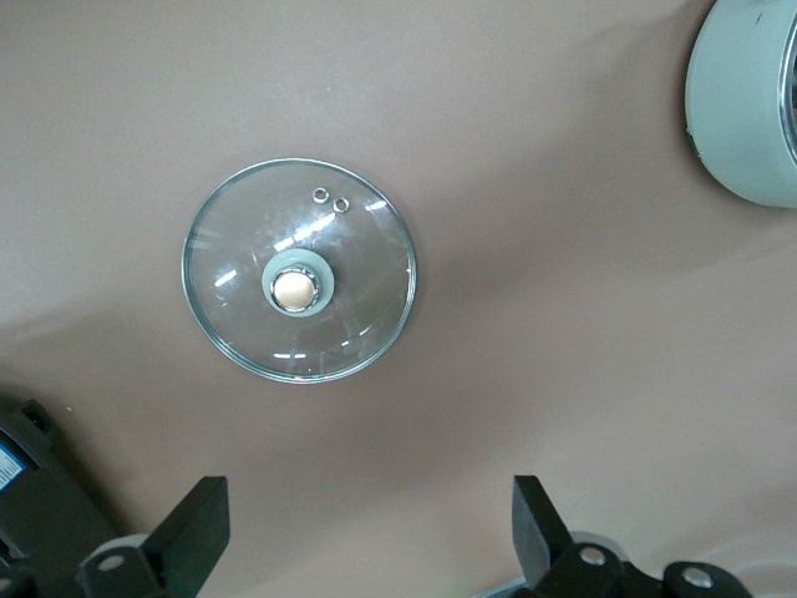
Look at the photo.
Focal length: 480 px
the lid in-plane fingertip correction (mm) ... left: 83, up: 65
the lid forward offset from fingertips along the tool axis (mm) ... 283
